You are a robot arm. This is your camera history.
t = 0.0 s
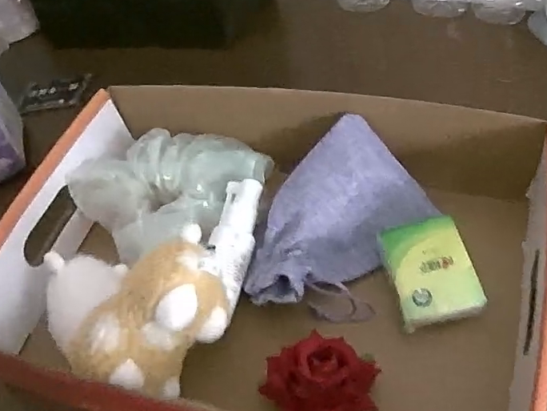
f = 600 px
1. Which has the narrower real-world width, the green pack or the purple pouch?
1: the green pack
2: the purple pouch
1
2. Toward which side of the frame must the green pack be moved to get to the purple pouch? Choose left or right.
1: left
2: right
1
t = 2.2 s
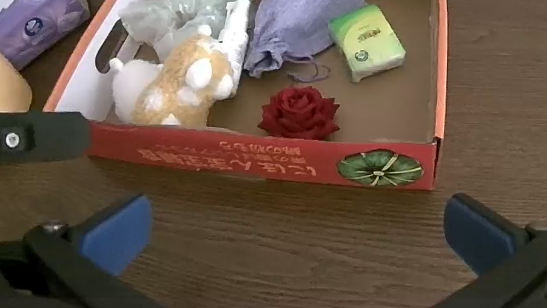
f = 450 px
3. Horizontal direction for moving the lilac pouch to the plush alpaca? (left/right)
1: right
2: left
1
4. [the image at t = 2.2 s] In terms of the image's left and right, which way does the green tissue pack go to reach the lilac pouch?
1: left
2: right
1
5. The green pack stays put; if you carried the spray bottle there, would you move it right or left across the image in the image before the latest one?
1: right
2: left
1
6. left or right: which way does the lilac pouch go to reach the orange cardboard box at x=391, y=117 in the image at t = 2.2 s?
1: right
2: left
1
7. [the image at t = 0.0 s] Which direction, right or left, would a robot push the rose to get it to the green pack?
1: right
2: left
1
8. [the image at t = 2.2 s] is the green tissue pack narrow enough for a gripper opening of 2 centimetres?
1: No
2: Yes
1
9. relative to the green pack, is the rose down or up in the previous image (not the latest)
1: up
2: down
2
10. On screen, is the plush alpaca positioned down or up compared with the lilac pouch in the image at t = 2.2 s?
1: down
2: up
1
